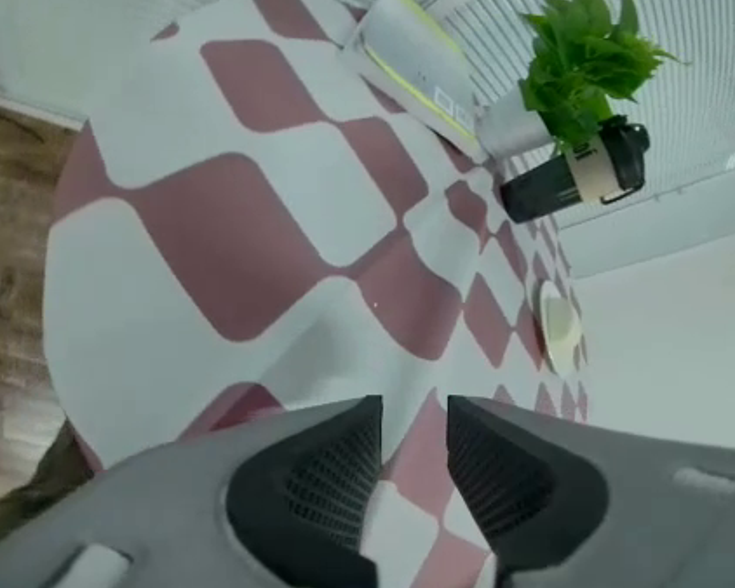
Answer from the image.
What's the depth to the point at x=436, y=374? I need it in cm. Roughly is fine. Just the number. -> 18
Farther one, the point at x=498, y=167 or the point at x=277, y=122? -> point at x=498, y=167
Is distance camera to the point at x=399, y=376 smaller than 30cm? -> Yes
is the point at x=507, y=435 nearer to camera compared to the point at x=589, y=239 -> Yes
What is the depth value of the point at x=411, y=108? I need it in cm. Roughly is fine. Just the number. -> 23
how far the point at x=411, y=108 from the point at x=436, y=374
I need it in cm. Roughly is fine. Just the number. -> 26
